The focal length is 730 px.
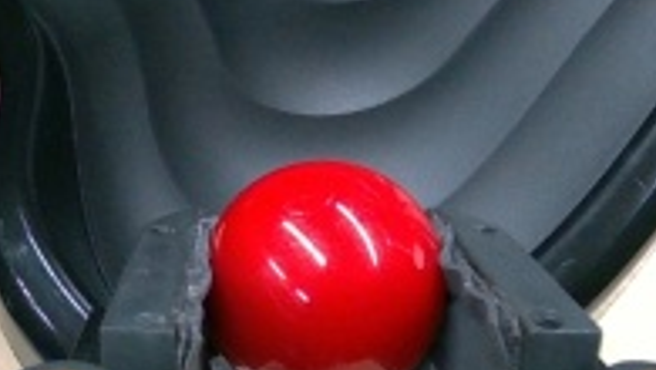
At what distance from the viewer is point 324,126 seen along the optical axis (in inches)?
6.91

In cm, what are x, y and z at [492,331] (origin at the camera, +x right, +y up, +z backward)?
(1.7, -1.6, -7.9)

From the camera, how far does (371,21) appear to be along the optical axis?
7.36 inches

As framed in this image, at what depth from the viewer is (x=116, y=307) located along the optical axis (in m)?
0.074

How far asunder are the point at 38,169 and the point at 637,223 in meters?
0.106

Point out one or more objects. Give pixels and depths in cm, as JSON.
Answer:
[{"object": "red knob", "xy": [321, 280], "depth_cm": 8.4}]

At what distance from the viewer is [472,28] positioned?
17.9 centimetres

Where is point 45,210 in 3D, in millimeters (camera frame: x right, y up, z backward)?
(-53, -5, -132)

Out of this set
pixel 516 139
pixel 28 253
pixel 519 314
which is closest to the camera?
pixel 519 314

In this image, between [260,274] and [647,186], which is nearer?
[260,274]

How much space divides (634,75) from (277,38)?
3.28 inches

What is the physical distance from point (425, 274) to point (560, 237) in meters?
0.040

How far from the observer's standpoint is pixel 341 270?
0.085m

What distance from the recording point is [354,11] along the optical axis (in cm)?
18.9

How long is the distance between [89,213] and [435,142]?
7.8 centimetres

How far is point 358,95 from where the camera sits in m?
0.178

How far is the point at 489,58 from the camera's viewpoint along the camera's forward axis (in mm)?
173

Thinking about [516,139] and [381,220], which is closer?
[381,220]
